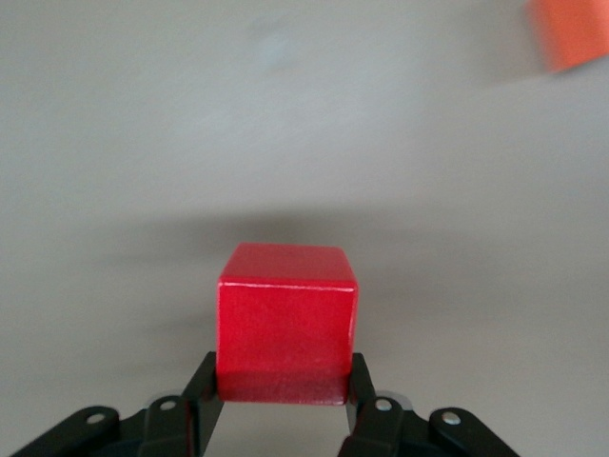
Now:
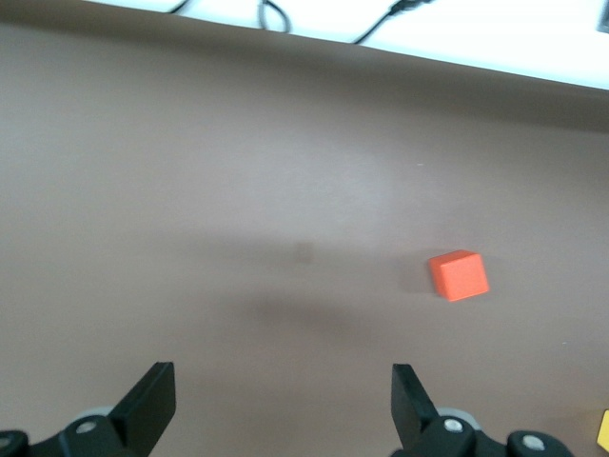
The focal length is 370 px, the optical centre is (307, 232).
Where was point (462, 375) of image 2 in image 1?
out of view
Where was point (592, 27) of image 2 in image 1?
out of view
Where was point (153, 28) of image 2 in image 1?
out of view
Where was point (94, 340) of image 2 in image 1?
out of view
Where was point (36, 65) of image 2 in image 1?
out of view
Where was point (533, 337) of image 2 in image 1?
out of view
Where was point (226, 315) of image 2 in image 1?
[147, 217]
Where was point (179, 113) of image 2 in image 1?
out of view
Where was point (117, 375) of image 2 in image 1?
out of view
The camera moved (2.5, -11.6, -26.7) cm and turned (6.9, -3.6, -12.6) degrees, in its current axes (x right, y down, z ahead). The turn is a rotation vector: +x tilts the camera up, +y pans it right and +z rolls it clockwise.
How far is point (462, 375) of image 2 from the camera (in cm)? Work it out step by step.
In image 1: out of view, so can't triangulate
Estimated depth ≈ 50.7 cm
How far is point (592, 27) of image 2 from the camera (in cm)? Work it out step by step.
In image 1: out of view, so can't triangulate
Estimated depth ≈ 48.0 cm
